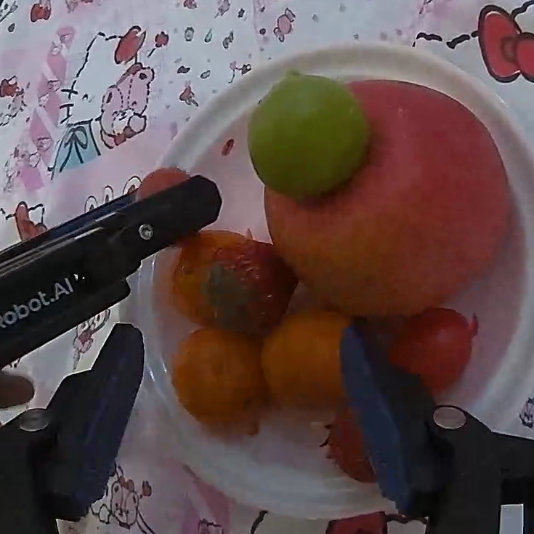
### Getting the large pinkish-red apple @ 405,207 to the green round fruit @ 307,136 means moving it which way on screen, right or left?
left

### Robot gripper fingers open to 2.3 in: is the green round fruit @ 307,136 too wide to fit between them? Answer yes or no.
no

